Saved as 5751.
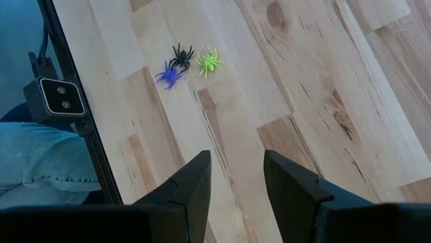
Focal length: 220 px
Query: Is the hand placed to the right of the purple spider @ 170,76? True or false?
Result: true
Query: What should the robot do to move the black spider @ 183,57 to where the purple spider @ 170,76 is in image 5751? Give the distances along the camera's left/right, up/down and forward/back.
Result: left: 1.6 centimetres / down: 2.2 centimetres / forward: 0.3 centimetres
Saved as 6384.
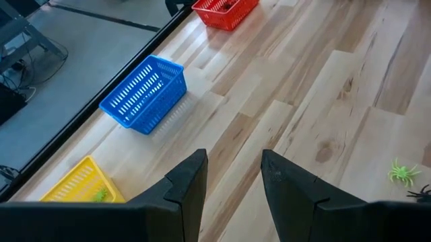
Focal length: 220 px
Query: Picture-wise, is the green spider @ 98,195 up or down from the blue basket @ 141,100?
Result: down
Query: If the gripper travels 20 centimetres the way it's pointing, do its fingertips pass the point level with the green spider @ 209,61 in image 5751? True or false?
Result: true
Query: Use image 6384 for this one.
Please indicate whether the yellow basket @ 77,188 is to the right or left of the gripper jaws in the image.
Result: left
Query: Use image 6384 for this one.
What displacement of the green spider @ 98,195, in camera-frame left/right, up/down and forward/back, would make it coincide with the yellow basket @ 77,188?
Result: left: 3.0 centimetres / up: 1.6 centimetres / back: 1.0 centimetres
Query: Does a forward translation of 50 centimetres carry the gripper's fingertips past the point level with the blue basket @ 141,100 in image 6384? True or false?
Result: true
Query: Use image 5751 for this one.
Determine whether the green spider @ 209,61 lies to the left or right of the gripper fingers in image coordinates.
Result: left
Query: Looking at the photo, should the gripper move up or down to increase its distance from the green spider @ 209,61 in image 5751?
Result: down
